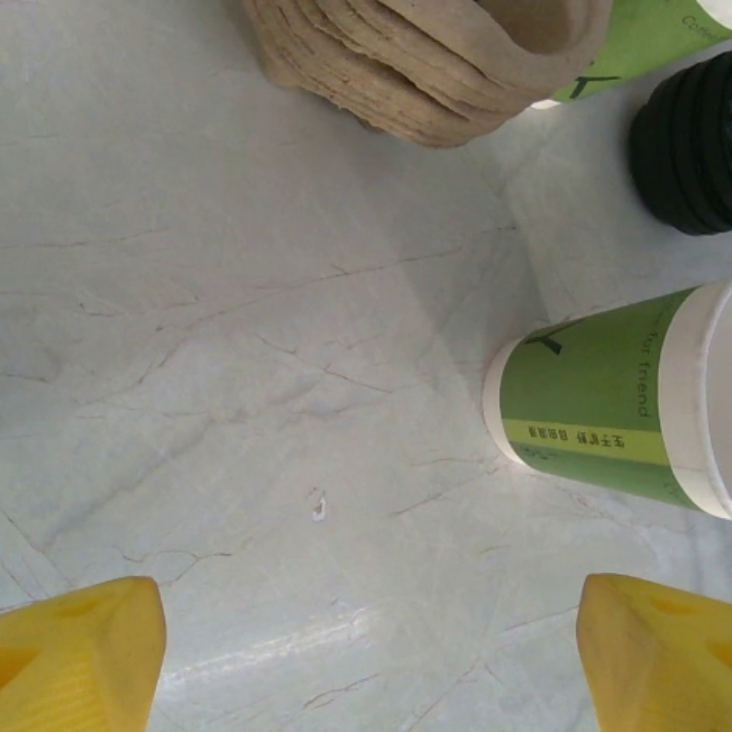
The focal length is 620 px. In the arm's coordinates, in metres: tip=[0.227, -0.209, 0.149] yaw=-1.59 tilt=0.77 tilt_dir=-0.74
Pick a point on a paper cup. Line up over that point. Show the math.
Paper cup: at (693, 398)
Spot straight below the gripper: (154, 517)
Error right in the picture ~ 0.125 m
Error up in the picture ~ 0.036 m
Picture right, in the arm's axes = (cos(yaw), sin(yaw)) = (cos(-1.59), sin(-1.59)) = (-0.019, -1.000)
Picture up, in the arm's axes = (-sin(yaw), cos(yaw)) = (1.000, -0.019)
Move = error right * picture right + error up * picture up = 0.125 * (-0.019, -1.000) + 0.036 * (1.000, -0.019) = (0.034, -0.126) m
Goal = tip + move = (0.227, -0.209) + (0.034, -0.126) = (0.261, -0.335) m
Distance to move = sqrt(0.034**2 + (-0.126)**2) = 0.131 m
Lined up before moving (within 0.02 m)? 0.131 >= 0.02, so no
